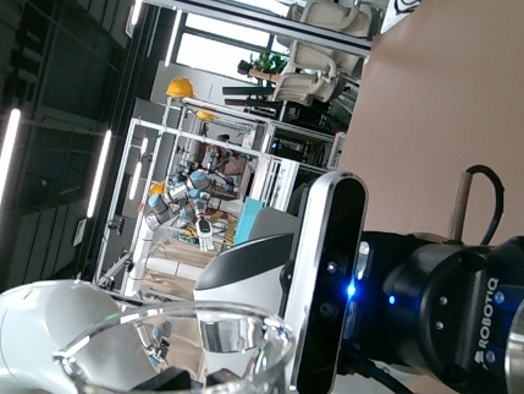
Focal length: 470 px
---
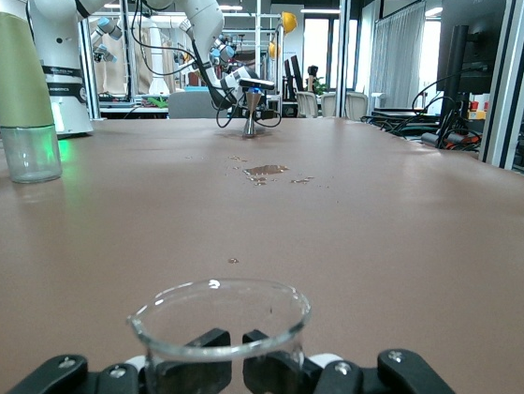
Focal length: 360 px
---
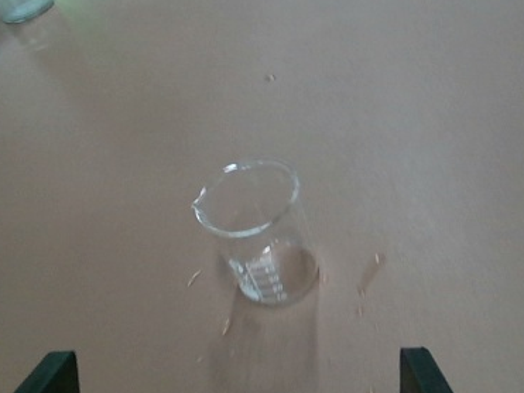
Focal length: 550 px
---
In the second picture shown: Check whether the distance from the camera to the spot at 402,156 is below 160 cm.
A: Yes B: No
A
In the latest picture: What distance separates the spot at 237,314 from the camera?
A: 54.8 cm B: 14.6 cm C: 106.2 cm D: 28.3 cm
D
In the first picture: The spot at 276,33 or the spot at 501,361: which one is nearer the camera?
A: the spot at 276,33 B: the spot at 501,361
B
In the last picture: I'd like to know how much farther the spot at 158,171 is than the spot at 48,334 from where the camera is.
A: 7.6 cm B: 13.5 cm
A
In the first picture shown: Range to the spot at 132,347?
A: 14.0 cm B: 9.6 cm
A
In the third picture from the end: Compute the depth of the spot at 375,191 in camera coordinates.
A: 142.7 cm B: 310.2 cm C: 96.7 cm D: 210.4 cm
C
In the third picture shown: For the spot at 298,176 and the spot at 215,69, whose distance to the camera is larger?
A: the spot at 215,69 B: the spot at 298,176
A
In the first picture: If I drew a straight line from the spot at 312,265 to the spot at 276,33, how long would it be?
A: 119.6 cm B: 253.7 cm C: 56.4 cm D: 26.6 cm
A
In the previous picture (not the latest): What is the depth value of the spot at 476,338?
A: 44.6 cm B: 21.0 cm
B
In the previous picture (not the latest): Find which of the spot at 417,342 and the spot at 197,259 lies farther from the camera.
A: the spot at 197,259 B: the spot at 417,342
A
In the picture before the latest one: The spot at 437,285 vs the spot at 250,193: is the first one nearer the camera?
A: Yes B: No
A
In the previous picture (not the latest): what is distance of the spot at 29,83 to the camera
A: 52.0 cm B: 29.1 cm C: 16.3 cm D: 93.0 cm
A
